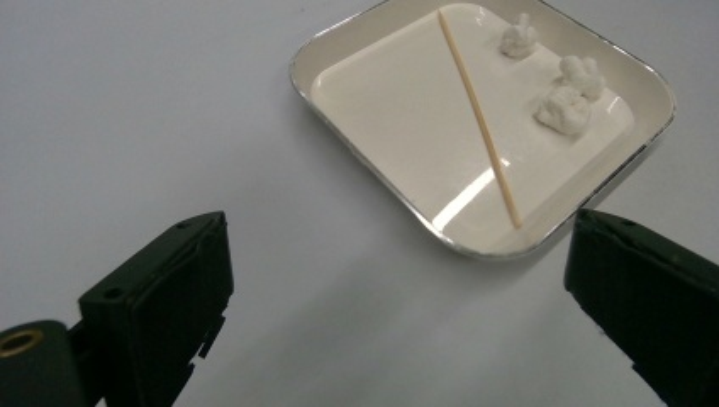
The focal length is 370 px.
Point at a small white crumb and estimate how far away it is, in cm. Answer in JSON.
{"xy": [562, 114], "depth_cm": 17.9}
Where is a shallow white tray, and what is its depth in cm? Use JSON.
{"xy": [375, 77], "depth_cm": 20.5}
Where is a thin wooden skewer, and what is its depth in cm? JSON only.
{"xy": [443, 21], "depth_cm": 22.7}
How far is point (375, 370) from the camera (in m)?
0.136
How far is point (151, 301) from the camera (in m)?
0.061
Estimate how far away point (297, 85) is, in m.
0.178
